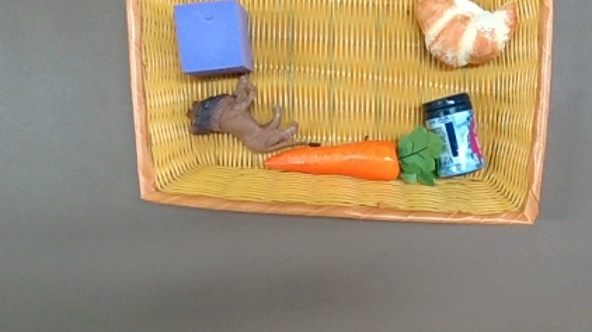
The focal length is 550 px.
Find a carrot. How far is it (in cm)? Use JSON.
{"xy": [369, 158], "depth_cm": 55.5}
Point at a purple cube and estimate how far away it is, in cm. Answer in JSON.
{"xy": [211, 28], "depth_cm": 50.8}
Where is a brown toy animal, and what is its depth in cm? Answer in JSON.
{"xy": [220, 112], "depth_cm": 55.1}
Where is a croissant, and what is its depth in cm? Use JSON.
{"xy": [463, 32], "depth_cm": 51.8}
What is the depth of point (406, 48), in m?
0.57
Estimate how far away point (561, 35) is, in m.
0.56
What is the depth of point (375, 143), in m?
0.56
